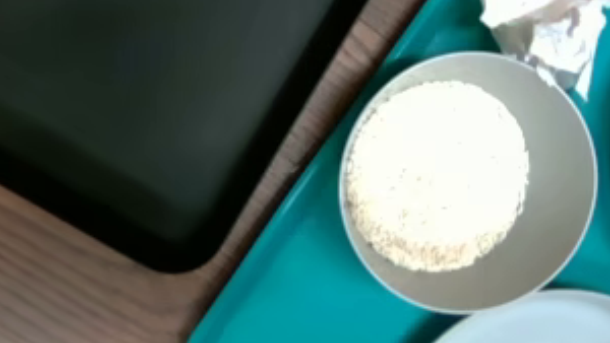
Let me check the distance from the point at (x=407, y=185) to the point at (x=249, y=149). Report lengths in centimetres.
About 8.2 cm.
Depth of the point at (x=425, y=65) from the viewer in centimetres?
About 31.1 cm.
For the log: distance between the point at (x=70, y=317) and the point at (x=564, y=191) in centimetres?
About 25.6 cm.
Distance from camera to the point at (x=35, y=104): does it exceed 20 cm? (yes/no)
Yes.
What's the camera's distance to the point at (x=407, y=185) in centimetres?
About 33.9 cm.
